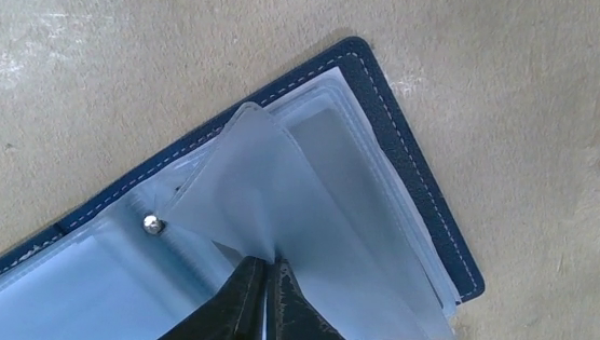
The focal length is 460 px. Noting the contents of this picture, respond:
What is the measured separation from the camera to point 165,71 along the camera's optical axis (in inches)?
4.94

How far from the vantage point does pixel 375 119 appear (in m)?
0.138

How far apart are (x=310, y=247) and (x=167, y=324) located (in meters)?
0.055

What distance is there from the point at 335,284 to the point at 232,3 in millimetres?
94

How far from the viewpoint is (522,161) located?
151 mm

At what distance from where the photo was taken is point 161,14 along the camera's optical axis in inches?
4.71

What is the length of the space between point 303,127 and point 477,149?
57mm

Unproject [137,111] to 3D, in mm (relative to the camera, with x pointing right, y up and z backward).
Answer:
(-45, 16, -129)

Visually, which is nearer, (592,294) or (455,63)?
(455,63)

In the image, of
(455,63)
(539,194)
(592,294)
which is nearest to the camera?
(455,63)

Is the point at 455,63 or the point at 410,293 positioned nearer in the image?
the point at 455,63

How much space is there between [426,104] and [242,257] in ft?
0.242

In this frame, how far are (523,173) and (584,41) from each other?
43 millimetres

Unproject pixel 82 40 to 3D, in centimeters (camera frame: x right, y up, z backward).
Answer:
(-5.6, 3.3, -12.0)

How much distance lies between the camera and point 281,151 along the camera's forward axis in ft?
0.446

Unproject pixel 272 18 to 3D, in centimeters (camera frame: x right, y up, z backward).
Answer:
(-0.7, 4.0, -12.4)

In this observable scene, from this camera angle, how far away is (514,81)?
0.456 feet

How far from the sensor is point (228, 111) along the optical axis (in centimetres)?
13.1

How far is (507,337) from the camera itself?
0.602 ft

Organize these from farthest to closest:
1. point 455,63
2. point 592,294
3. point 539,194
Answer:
point 592,294
point 539,194
point 455,63

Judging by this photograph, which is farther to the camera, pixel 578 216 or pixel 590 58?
pixel 578 216

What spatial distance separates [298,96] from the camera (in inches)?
5.12

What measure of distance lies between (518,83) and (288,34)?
0.070 meters
